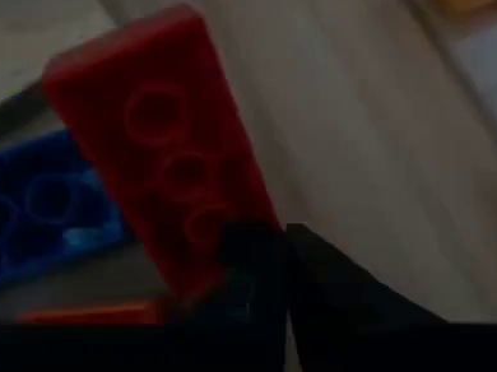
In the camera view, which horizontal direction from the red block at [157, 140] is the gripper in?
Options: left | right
right
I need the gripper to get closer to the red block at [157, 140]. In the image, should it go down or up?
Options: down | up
up
